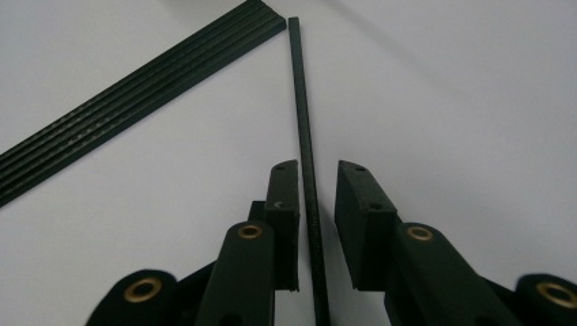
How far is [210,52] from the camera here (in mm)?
163

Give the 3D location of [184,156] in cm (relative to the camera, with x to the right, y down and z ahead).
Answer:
(-4.9, -0.3, 13.9)

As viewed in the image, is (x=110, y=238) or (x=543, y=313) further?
(x=110, y=238)

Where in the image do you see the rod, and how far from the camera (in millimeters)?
(300, 102), 145 millimeters

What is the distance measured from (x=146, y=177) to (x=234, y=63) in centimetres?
7.6

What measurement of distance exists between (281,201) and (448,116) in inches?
3.99

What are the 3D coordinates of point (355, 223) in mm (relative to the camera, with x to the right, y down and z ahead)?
(18, 16, 77)

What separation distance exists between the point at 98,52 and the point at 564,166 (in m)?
0.245

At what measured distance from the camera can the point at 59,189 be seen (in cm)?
13.8

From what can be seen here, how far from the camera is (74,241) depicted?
4.96 inches

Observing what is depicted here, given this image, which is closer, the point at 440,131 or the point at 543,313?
the point at 543,313

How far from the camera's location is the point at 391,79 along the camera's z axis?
148 mm

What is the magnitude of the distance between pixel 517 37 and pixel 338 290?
0.157 meters

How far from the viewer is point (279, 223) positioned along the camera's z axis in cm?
7.3

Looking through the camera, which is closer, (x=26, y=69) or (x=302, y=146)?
(x=302, y=146)

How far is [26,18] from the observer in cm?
20.1

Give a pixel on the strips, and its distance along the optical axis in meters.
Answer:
[135,87], 0.157 meters

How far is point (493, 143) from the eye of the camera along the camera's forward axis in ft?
0.417

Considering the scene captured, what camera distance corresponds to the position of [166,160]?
139 mm
